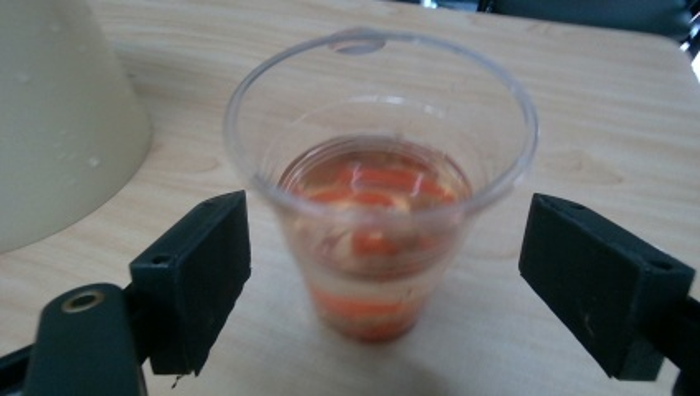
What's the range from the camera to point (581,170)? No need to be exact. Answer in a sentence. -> The z-distance from the camera to point (581,170) is 195 millimeters.
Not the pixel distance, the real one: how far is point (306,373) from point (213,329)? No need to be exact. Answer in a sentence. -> Measured point to point, point (306,373) and point (213,329) are 74 millimeters apart.
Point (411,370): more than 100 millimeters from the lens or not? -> yes
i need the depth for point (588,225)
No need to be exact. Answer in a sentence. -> The photo places point (588,225) at a depth of 71 millimeters.
